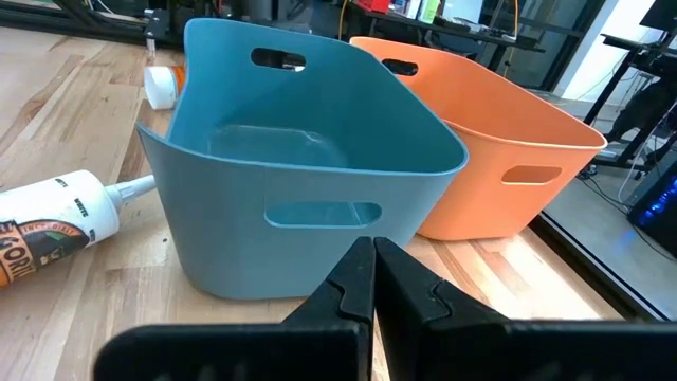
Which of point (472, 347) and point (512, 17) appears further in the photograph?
point (512, 17)

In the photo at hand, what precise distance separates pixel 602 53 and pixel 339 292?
4638mm

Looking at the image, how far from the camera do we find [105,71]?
47.9cm

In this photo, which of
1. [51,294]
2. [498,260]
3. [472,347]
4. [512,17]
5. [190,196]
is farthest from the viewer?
[512,17]

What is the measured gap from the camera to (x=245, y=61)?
0.372 metres

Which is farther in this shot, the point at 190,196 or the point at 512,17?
the point at 512,17

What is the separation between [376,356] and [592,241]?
2544 millimetres

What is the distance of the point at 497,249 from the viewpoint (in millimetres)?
337

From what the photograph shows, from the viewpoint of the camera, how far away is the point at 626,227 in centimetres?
248.8

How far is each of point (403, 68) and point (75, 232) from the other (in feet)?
1.382

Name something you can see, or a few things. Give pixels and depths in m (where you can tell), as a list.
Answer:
- orange bin (497, 159): 0.260 m
- teal bin (307, 168)

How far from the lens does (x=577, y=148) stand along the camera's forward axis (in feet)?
0.891

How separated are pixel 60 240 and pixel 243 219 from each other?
0.122 meters

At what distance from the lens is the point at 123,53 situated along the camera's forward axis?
1.807 feet

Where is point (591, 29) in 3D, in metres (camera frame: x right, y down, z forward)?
(2.535, -1.677, 3.528)

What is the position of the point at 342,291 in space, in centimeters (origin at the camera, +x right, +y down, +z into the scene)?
(-0.1, 2.0, 6.9)

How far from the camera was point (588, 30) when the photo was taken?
11.624 feet

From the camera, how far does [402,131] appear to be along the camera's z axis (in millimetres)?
289
